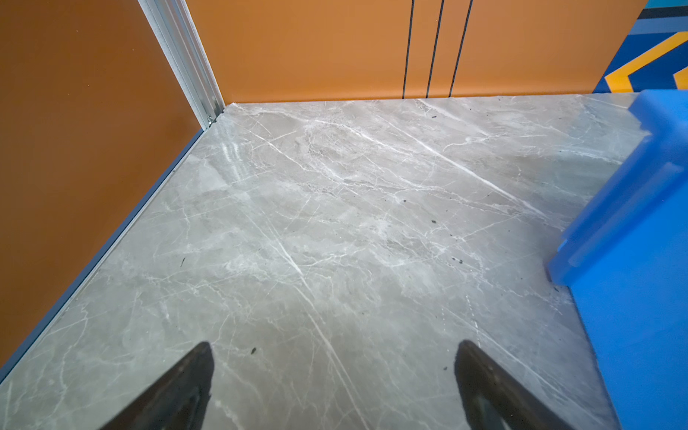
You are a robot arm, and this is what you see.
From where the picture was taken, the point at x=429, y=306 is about 18.1 cm away.
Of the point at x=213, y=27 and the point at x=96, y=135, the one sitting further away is the point at x=213, y=27.
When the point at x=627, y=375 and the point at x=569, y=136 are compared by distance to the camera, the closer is the point at x=627, y=375.
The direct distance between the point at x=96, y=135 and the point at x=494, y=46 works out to 52.0 cm.
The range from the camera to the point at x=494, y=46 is 35.9 cm.
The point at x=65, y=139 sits 24.8 cm from the camera.
